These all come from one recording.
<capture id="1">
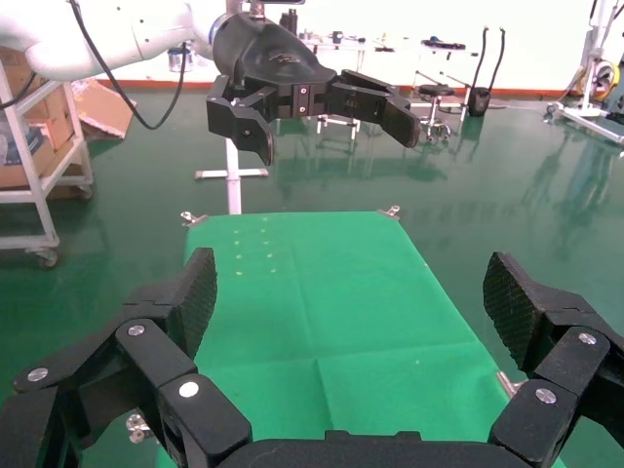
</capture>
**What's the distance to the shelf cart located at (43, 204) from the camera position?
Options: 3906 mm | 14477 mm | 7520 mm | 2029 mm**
2029 mm

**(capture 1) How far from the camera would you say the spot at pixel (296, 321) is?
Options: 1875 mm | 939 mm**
939 mm

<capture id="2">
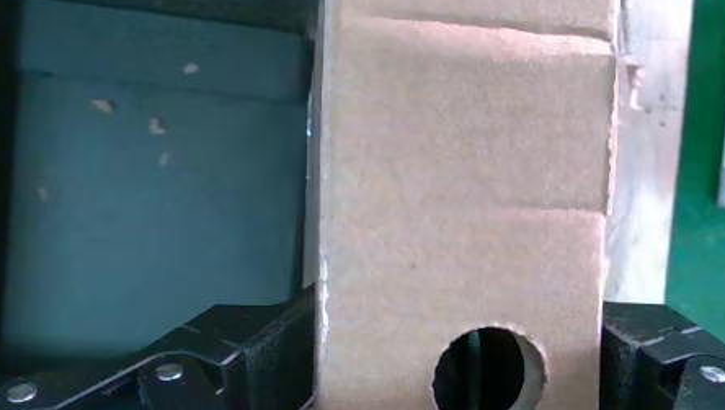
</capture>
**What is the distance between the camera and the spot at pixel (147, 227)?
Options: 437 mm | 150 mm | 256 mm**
437 mm

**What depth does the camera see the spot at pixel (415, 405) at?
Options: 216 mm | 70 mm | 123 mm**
123 mm

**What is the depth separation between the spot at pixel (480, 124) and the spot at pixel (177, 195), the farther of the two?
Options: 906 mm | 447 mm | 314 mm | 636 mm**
314 mm

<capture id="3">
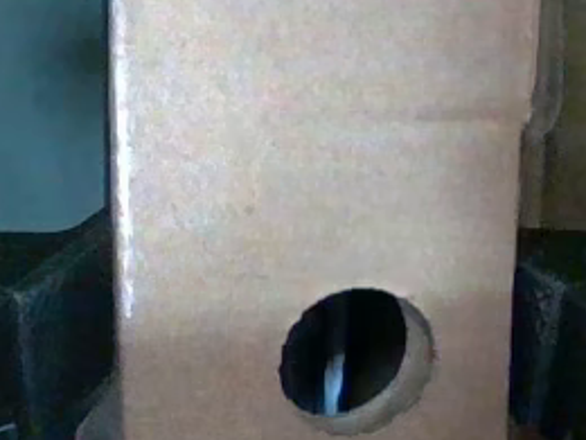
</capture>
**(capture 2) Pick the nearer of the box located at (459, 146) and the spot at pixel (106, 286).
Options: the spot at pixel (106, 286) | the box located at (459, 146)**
the box located at (459, 146)

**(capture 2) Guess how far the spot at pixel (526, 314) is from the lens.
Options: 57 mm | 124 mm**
124 mm

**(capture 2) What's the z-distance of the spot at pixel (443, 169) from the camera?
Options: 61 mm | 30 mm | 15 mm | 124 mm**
124 mm

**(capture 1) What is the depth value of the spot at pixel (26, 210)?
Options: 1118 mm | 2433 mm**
2433 mm

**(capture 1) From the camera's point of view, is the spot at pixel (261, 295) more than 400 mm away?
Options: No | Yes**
Yes

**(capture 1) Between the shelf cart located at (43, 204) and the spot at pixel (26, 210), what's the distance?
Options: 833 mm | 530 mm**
530 mm

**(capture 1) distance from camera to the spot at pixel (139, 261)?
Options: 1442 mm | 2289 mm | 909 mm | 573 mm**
2289 mm

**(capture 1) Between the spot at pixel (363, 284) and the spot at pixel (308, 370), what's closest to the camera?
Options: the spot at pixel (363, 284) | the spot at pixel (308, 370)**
the spot at pixel (308, 370)

